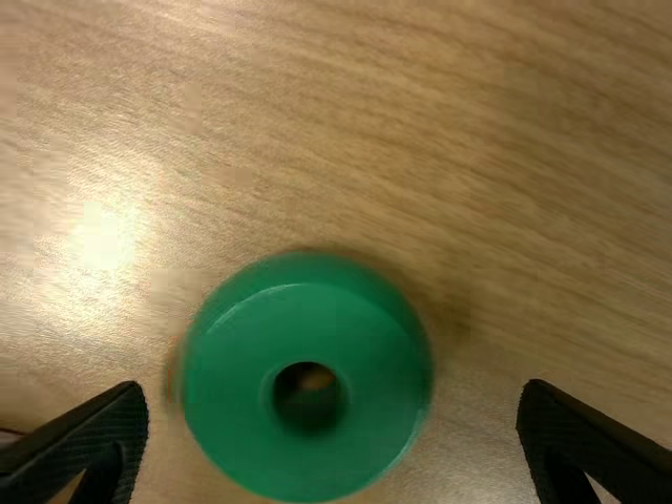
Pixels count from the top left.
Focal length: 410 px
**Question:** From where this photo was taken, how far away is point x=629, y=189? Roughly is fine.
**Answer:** 10 centimeters

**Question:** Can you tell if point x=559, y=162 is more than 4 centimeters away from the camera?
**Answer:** yes

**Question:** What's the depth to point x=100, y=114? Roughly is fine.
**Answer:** 9 centimeters

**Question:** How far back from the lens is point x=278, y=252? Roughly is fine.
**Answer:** 10 centimeters

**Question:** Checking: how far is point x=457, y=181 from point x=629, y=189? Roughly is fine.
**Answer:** 4 centimeters

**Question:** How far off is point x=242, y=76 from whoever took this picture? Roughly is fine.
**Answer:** 9 centimeters

